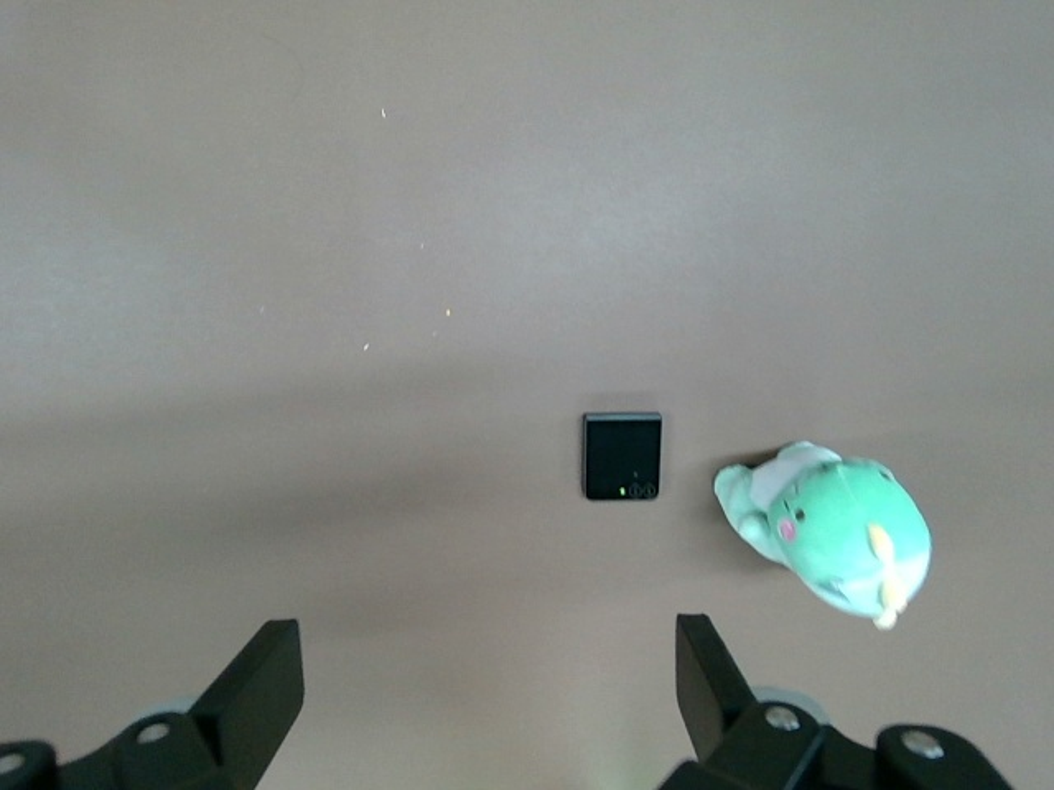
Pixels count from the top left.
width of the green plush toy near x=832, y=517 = 98 mm
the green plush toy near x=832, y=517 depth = 443 mm
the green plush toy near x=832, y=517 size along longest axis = 156 mm
